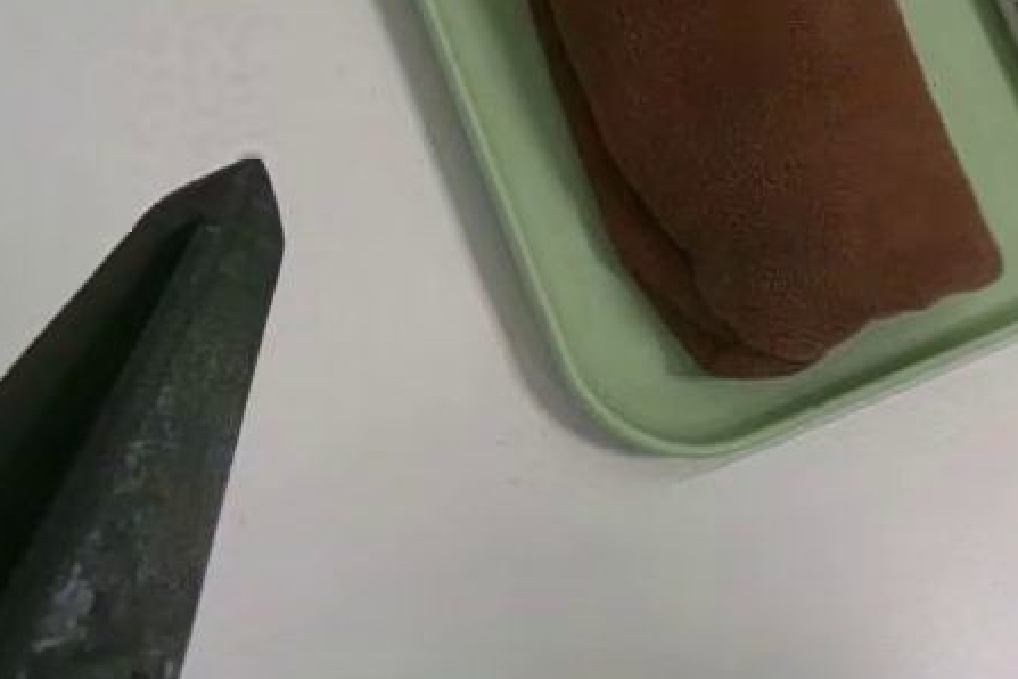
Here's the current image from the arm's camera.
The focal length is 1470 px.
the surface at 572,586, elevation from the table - 0 centimetres
